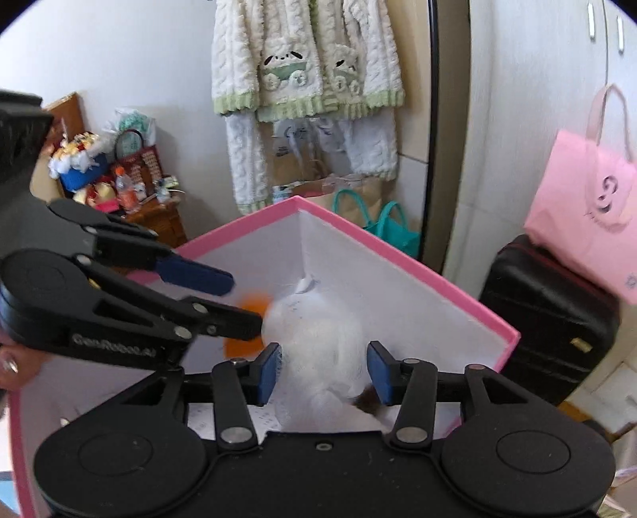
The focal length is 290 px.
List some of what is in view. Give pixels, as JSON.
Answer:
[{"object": "white mesh puff", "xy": [319, 343]}]

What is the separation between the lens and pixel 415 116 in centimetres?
84.5

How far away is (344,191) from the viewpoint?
93.7 cm

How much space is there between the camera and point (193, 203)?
4.321 ft

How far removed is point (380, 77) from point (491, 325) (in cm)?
83.4

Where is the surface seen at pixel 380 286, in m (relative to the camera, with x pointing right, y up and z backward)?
(0.042, -0.003, -0.211)

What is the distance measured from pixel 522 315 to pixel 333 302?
1.626 feet

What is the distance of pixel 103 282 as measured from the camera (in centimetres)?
10.3

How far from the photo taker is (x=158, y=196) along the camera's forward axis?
935 mm

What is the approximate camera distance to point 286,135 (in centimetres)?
121.3

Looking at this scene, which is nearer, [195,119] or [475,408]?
[475,408]

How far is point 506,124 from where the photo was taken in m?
0.547

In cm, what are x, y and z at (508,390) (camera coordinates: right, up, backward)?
(5.4, -3.2, -7.0)

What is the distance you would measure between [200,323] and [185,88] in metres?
1.328

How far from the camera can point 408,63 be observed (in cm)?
73.4

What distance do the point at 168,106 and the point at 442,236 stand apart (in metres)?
1.286

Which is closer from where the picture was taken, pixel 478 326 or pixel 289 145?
pixel 478 326

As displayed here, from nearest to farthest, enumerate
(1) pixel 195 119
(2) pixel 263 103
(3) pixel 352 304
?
(3) pixel 352 304 → (2) pixel 263 103 → (1) pixel 195 119
